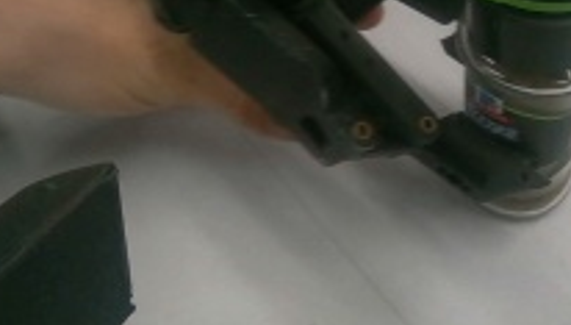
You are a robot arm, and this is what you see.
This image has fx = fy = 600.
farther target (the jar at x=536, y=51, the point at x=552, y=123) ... The point at x=552, y=123
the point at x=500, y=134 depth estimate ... 16.6 centimetres
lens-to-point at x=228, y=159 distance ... 24.9 centimetres
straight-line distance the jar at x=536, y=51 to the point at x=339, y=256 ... 10.8 centimetres
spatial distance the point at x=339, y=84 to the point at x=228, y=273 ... 9.7 centimetres
